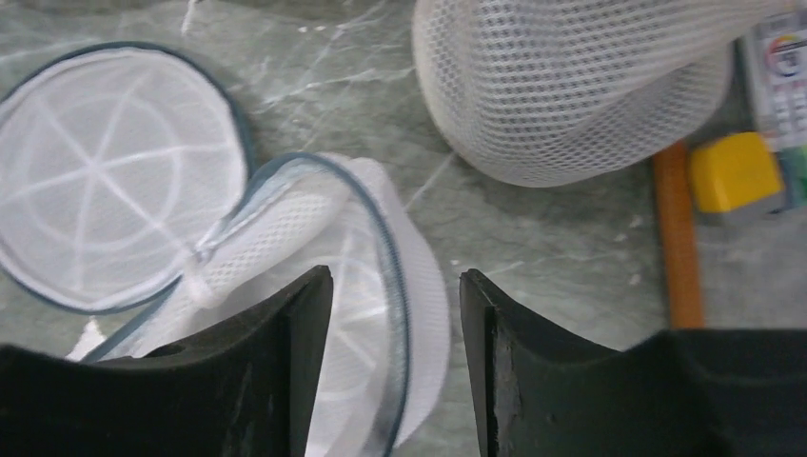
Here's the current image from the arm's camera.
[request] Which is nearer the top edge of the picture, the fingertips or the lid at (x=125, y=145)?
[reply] the lid at (x=125, y=145)
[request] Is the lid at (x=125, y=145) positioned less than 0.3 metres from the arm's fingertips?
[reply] yes
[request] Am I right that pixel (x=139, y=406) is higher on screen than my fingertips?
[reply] no
